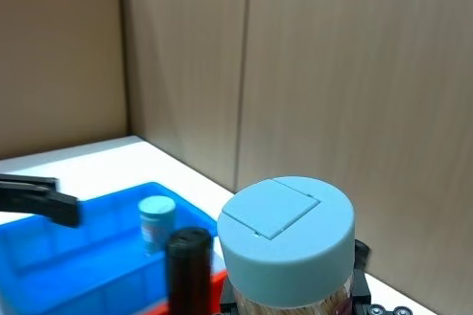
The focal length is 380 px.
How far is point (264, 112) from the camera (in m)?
0.636
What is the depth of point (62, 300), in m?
0.369
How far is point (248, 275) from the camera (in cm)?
11.8
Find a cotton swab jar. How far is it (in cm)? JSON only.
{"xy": [284, 228], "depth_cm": 12.3}
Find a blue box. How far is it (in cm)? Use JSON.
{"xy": [69, 282], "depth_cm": 48.6}
